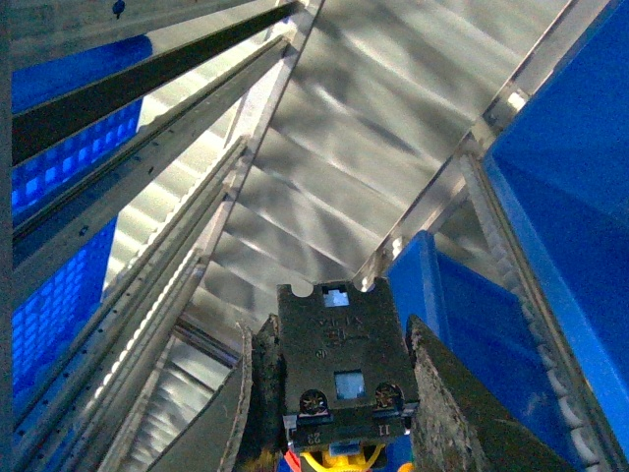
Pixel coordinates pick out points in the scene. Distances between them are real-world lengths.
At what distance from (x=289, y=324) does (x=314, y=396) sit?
0.02 m

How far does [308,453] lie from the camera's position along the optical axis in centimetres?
9.0

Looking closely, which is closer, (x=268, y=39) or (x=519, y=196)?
(x=519, y=196)

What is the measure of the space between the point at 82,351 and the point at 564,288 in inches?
19.38

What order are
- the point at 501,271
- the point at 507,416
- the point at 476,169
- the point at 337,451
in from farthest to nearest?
the point at 476,169, the point at 501,271, the point at 337,451, the point at 507,416

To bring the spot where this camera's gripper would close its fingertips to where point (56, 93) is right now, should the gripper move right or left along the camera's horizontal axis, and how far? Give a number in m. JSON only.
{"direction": "left", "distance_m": 0.153}

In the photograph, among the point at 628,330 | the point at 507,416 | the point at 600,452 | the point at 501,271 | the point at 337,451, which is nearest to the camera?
the point at 507,416

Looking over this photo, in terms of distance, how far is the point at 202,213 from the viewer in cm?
85.4

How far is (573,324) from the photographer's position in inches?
8.77

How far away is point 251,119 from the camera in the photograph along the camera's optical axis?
93.5cm

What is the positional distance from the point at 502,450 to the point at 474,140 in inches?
33.00

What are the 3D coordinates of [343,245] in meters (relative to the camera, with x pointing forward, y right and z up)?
(1.120, 0.083, -0.015)

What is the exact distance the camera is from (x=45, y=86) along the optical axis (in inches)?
8.28

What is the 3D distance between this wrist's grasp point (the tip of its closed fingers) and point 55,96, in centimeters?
21.8

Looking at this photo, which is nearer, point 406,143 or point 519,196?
point 519,196

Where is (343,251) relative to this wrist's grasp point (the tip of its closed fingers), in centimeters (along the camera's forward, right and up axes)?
(102.9, 7.6, -0.9)

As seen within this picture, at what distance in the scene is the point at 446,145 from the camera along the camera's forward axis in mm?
907

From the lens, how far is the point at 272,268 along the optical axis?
1218mm

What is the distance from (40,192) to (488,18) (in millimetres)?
832

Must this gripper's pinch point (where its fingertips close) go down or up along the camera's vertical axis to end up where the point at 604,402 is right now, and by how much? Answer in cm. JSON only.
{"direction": "down", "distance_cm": 5.6}

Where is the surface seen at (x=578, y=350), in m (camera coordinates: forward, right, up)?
(0.212, 0.145, -0.060)

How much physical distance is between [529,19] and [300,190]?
2.038ft

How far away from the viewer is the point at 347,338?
88 millimetres

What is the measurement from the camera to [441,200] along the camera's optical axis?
37.12 inches

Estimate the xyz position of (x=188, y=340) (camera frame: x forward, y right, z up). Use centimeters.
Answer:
(114.5, -37.0, -29.5)

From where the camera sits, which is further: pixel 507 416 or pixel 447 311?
pixel 447 311

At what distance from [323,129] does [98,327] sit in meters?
0.67
